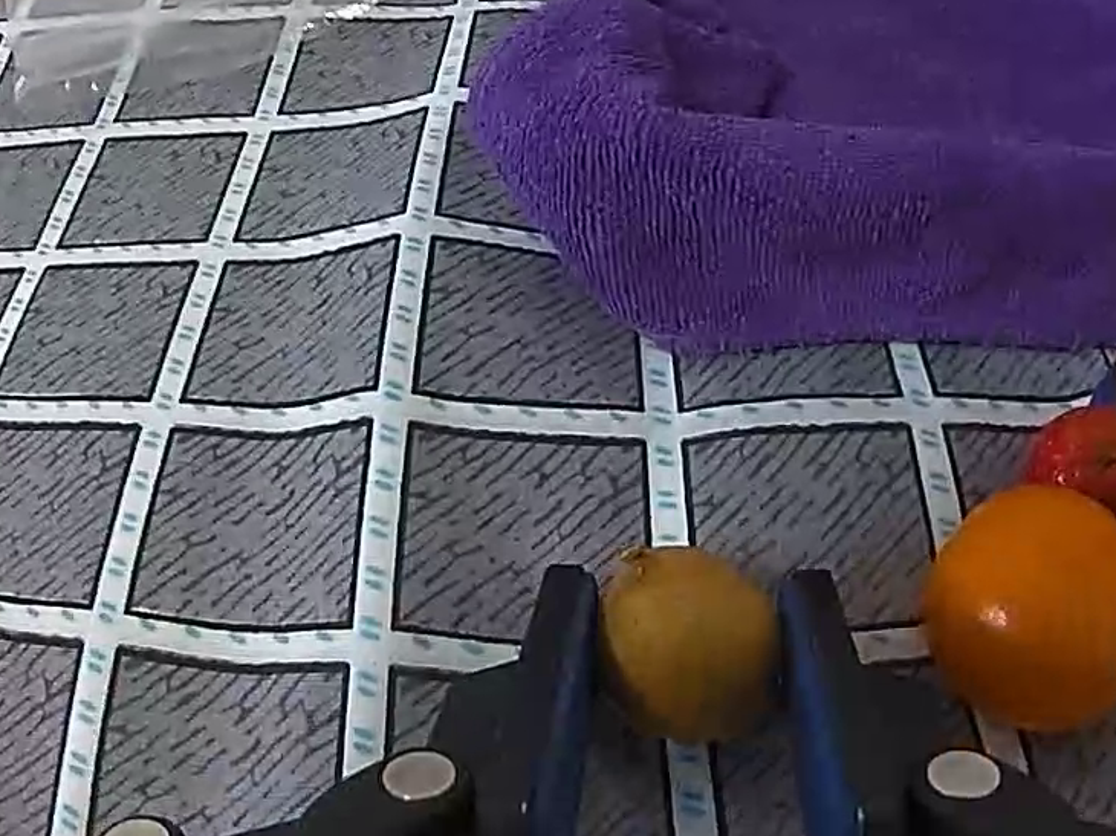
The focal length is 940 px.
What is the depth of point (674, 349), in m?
0.15
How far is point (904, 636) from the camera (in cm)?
12.5
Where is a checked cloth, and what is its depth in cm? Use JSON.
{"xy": [89, 370], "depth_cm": 14.3}
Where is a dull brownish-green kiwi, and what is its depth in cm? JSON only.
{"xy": [693, 645], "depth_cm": 10.6}
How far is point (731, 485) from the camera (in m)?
0.14
